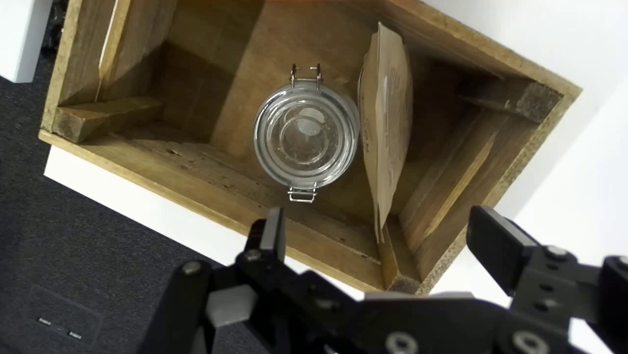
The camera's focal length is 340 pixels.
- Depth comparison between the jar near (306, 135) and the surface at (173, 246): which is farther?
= surface at (173, 246)
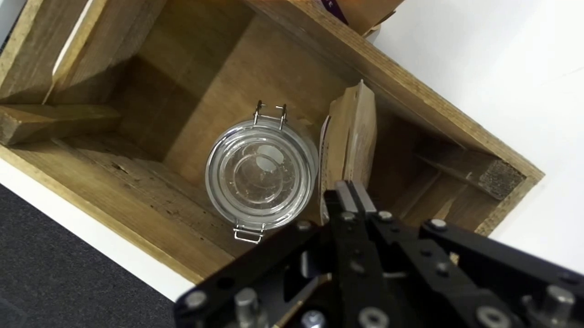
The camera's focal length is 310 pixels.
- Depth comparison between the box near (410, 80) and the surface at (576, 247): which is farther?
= surface at (576, 247)
